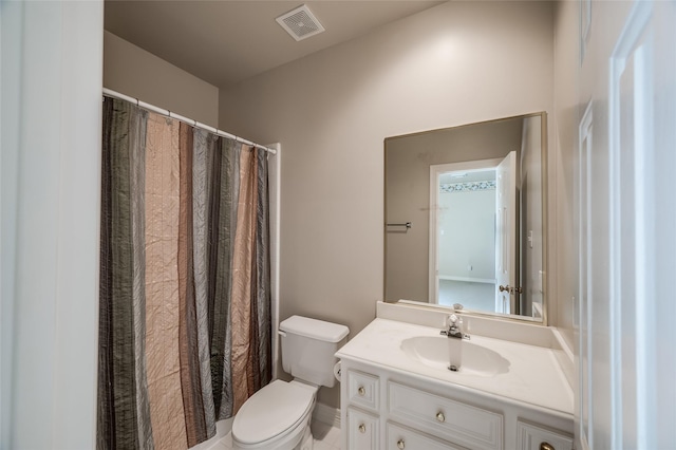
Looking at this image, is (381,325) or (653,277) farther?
(381,325)

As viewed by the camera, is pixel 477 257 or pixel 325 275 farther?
pixel 325 275

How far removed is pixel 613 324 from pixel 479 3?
1655 millimetres

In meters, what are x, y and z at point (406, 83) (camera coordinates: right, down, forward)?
(0.40, -0.82, 1.55)

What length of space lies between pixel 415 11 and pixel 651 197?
68.2 inches

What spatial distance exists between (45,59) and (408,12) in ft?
5.47

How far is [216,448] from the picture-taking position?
163cm

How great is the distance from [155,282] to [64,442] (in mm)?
950

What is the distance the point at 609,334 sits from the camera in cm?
36

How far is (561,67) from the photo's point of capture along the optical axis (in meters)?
1.09

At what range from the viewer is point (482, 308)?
4.41 ft

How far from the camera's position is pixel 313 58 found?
1.88 m

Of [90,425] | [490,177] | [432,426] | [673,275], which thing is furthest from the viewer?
[490,177]

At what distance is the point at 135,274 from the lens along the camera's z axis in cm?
122

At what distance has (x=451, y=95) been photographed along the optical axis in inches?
56.2

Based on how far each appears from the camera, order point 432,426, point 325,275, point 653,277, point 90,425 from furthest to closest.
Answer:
point 325,275 > point 432,426 > point 90,425 > point 653,277

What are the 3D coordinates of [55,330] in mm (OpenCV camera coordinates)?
(-493, 184, 463)

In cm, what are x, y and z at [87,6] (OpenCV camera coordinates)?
(-49, -43, 52)

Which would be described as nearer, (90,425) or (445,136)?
(90,425)

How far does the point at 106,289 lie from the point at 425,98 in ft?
5.97

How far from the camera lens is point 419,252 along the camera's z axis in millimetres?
1528

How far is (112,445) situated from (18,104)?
4.68ft

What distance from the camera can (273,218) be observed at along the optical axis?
2004 millimetres
